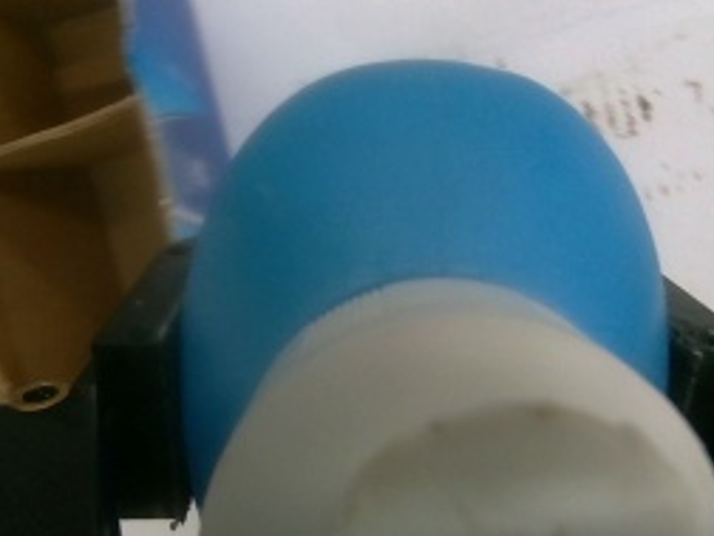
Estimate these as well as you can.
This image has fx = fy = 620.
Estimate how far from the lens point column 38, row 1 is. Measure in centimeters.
Around 34.3 cm
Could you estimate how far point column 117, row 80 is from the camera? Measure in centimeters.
Around 38.9 cm
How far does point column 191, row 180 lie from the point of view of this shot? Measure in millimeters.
Around 276 mm
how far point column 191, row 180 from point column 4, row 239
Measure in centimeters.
Around 9.7 cm
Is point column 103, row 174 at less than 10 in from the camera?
No
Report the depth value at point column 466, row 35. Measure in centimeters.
Around 39.0 cm
